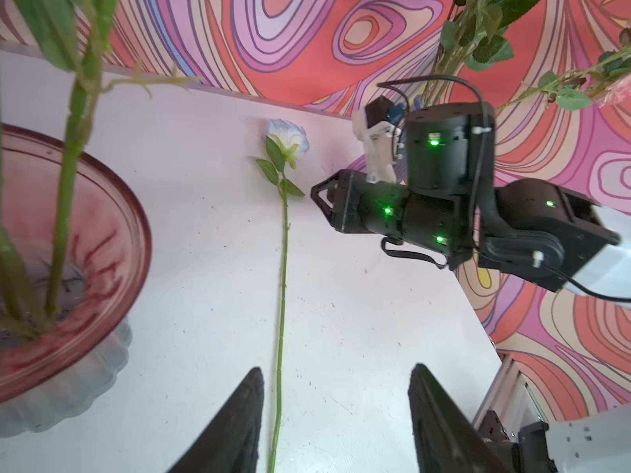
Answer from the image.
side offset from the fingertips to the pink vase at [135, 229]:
left: 89 millimeters
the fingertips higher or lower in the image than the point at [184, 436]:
higher
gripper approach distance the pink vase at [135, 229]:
47 millimeters
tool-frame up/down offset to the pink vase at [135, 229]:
up: 35 millimeters
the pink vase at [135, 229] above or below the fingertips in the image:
above
